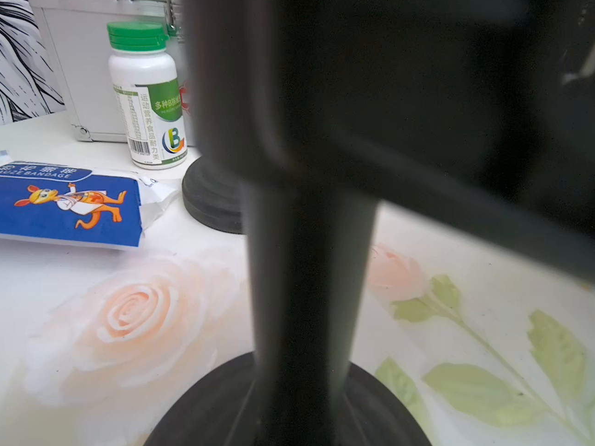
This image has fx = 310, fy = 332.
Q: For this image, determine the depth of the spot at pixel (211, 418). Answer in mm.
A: Roughly 125 mm.
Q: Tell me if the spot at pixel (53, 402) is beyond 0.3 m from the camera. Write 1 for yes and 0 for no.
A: 0
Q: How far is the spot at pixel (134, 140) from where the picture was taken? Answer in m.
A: Roughly 0.276 m.
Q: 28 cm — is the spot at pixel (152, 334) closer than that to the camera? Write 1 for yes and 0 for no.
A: 1
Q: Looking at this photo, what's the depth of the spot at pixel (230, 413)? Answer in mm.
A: Roughly 126 mm.
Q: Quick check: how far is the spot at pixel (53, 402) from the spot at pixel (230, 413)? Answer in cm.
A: Roughly 7.8 cm.
